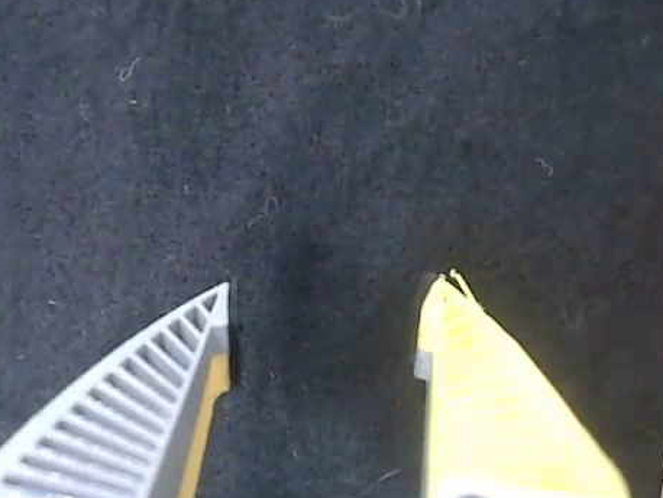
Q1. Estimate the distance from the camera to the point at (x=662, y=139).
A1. 5 inches

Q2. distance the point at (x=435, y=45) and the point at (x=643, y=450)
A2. 4 inches

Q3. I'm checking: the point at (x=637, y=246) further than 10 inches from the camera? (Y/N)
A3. N

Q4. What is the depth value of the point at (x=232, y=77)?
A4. 5 inches

